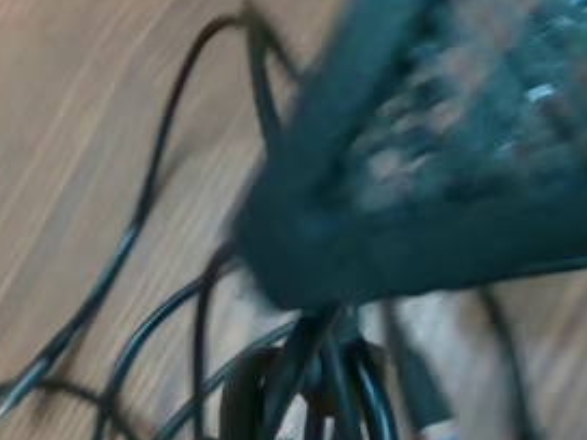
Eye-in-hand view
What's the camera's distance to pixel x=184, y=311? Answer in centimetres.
29.0
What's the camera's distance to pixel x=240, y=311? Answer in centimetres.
28.4
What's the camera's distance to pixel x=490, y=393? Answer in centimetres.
24.9
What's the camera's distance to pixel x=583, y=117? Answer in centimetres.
7.5
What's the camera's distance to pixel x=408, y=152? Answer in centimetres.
8.7
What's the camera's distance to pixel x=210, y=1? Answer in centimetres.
33.8
